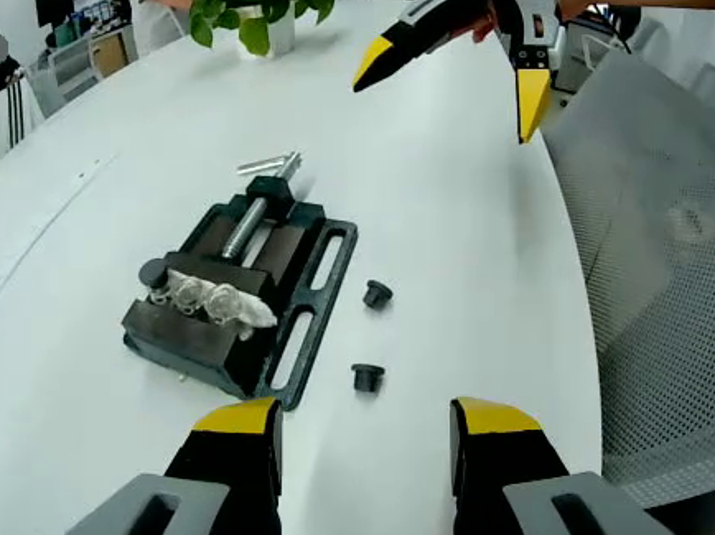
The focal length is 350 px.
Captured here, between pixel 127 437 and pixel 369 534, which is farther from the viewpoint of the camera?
pixel 127 437

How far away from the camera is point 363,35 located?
769 millimetres

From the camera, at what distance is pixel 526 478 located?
64mm

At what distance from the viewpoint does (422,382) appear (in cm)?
19.4

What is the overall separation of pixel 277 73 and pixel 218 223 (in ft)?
1.494

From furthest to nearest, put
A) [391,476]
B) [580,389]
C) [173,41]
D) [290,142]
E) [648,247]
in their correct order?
[173,41], [290,142], [648,247], [580,389], [391,476]

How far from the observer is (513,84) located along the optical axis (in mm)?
521

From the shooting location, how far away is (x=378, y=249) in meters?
0.264

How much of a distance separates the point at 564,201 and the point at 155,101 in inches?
27.62

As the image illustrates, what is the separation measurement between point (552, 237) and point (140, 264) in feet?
1.177

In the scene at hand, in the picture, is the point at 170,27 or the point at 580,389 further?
the point at 170,27

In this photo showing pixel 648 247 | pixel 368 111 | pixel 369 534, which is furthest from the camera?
pixel 368 111

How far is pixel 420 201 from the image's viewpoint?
300 millimetres

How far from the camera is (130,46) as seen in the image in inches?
131.81

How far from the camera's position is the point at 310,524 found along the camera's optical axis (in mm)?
142

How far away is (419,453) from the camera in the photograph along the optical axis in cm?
16.6

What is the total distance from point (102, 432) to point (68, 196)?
0.357 metres

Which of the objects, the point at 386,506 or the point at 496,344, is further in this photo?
the point at 496,344

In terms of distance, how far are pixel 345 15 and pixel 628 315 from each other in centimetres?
130.2

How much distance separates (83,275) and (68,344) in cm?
7.7

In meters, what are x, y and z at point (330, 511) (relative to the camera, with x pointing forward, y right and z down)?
(0.147, -0.014, 0.126)

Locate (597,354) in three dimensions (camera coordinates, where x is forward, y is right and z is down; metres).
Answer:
(0.209, 0.178, 0.067)

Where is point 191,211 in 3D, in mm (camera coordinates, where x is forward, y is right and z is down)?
(305, -159, -53)
